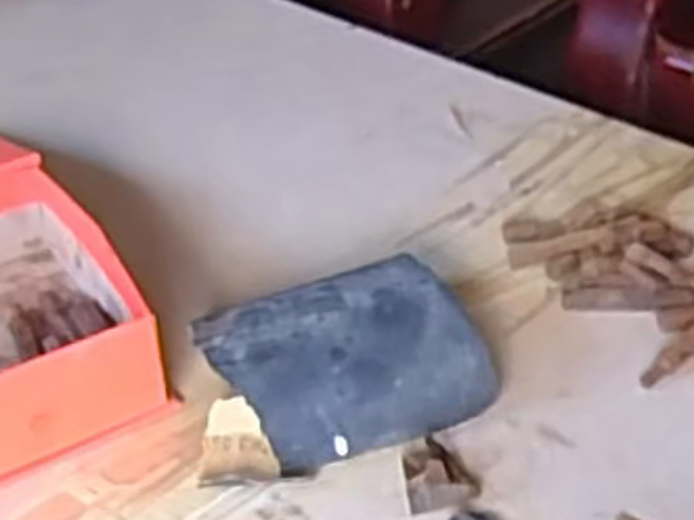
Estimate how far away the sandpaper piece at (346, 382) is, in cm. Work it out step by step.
Edge pixels: (203, 451), (496, 358)
True size ≈ 13.5 cm
Apparent size = √((496 - 203)² + (451 - 358)²) = 307 px
Focal length ≈ 1290 px
Depth = focal length × true size / apparent size = 1290 × 13.5 / 307 = 56.7 cm
